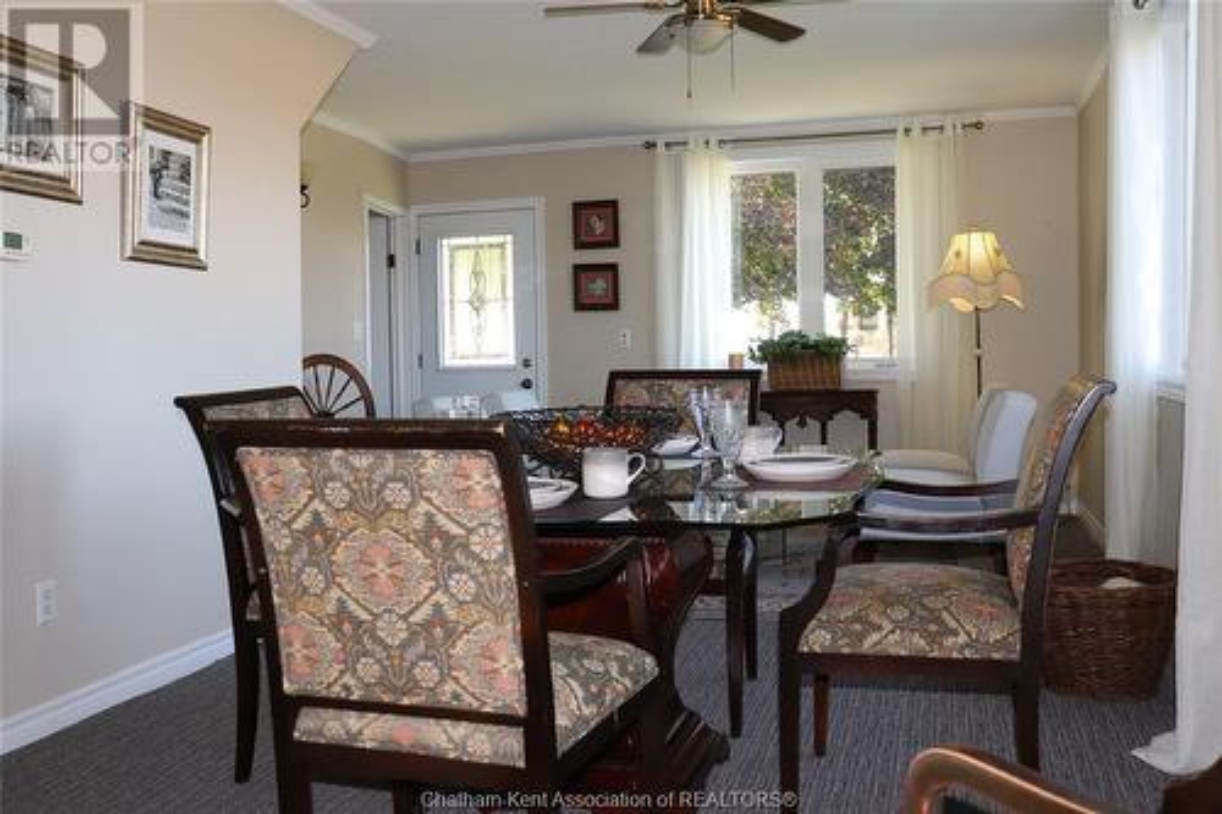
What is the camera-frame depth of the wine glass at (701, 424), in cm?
246.1
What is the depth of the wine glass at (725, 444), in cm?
231.4
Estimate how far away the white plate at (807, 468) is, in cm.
232.2
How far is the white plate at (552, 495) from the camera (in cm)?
206.4
